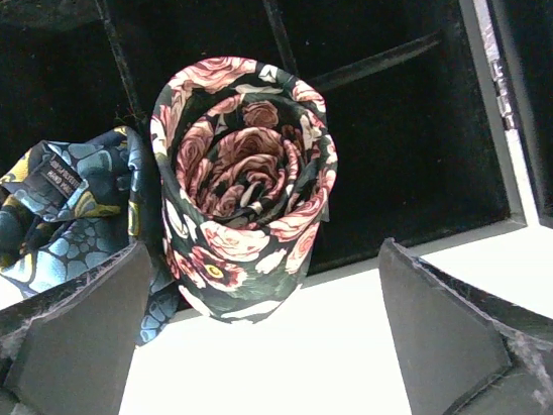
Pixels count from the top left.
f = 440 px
### depth from camera for the spot at pixel (x=379, y=303)
Give it in centimetres. Digits only.
28.2

### Looking at this photo, what's the depth of the spot at pixel (x=511, y=197), in centimetres? Digits only.
19.1

### what's the gap in depth from the spot at pixel (x=45, y=370) to the spot at pixel (x=344, y=338)
Give it in centimetres. Digits only.
20.7

### If you measured from the camera, would the spot at pixel (x=129, y=90) or the spot at pixel (x=176, y=332) be closer?
spot at pixel (x=129, y=90)

### Compute the norm of the vector from the spot at pixel (x=160, y=397) to the spot at pixel (x=344, y=338). Give it in centimetres. Digits only.
13.4

### How far is the spot at pixel (x=160, y=397) from me, looking through this camera, in centimetres? Digits only.
30.2

### The spot at pixel (x=379, y=303) and the spot at pixel (x=129, y=90): distance, in centimetres? Digits only.
19.6

